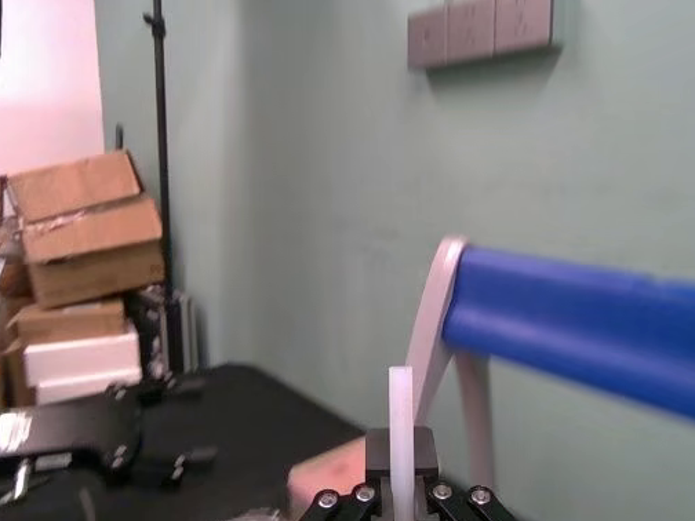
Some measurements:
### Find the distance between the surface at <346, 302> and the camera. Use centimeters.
114.4

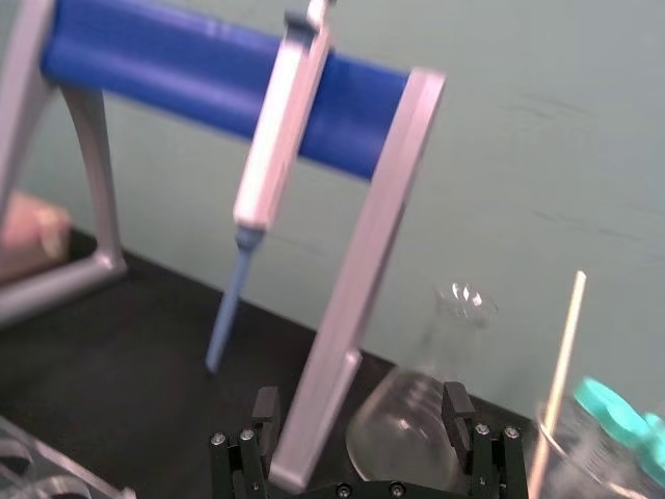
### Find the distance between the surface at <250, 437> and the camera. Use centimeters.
14.6

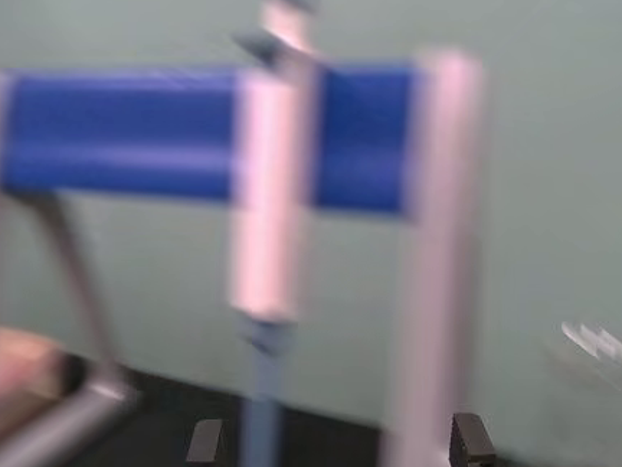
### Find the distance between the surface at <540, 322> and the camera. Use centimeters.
62.9

